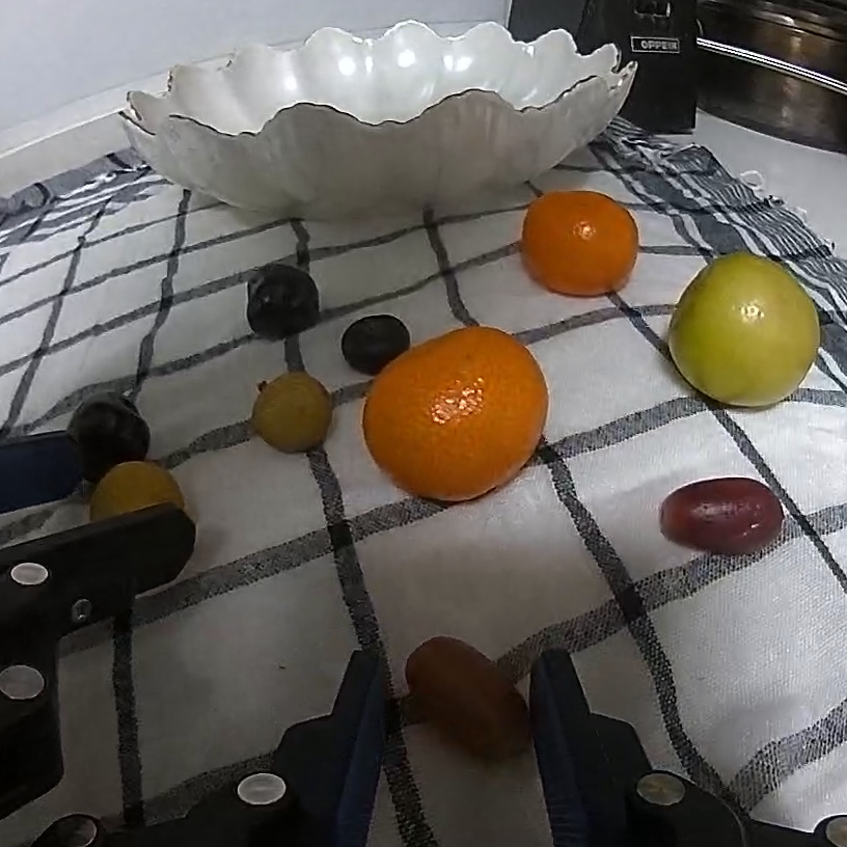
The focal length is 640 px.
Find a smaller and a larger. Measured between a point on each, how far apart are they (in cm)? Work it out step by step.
Smaller: at (578, 241), depth ≈ 21.7 cm
Larger: at (454, 412), depth ≈ 14.5 cm
Gap in the image plane ≈ 8.6 cm
Depth gap = 21.7 − 14.5 = 7.2 cm
Total distance = √(gap in the image plane² + depth gap²) = √(8.6² + 7.2²) = 11.2 cm
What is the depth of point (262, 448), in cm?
18.2
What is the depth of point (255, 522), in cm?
16.4
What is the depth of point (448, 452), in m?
0.15
